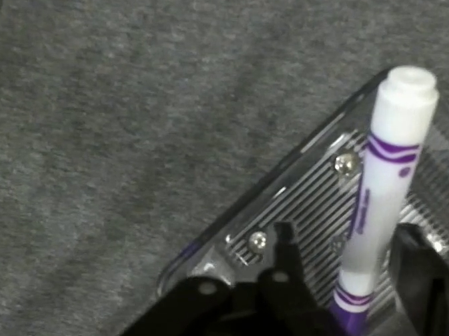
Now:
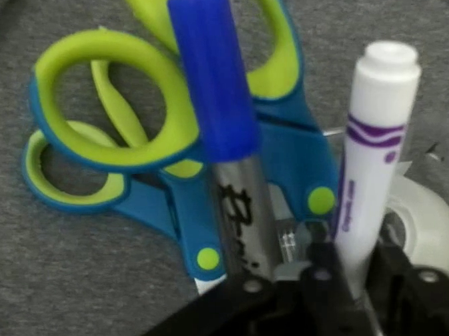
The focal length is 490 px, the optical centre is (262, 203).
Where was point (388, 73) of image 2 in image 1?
moved
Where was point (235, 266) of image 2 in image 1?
moved
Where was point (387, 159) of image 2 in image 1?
moved
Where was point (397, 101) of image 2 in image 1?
moved
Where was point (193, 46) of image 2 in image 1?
moved
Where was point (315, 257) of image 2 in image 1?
on the gripper
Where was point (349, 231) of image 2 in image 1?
moved
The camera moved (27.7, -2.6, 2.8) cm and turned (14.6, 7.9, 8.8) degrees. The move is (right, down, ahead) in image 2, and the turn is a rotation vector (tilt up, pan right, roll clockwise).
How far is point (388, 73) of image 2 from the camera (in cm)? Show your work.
Same point in image 1: it moved, so can't triangulate
Depth by eye: about 10.5 cm
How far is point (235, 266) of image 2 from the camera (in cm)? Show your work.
Same point in image 1: it moved, so can't triangulate
Depth by eye: about 16.1 cm
